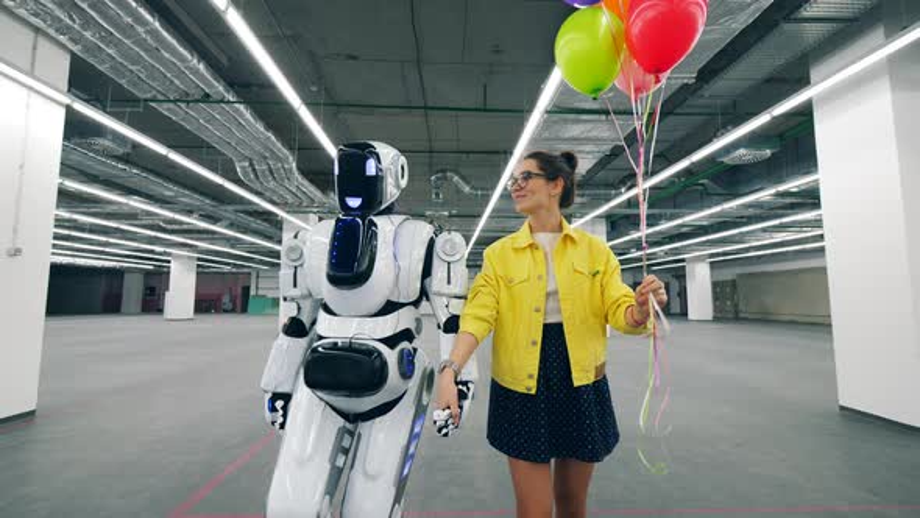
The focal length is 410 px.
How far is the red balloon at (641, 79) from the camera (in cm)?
221.1
